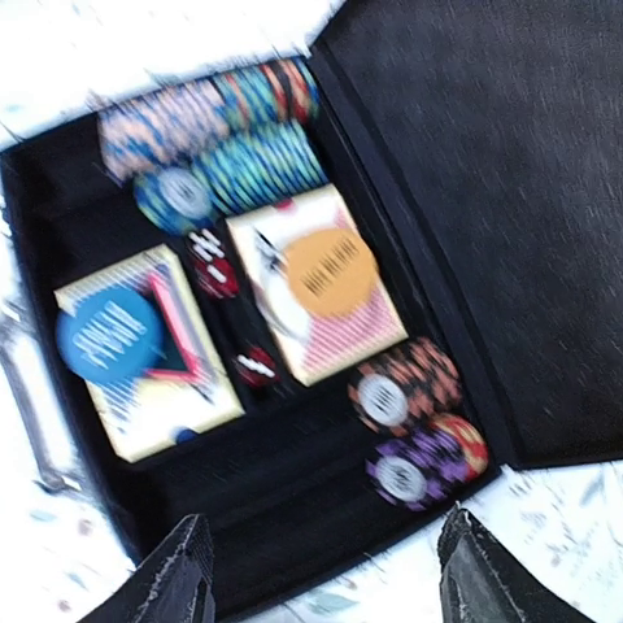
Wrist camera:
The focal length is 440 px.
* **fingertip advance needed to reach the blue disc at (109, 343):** 10.4 centimetres.
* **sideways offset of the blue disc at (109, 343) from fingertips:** 10.0 centimetres to the left.
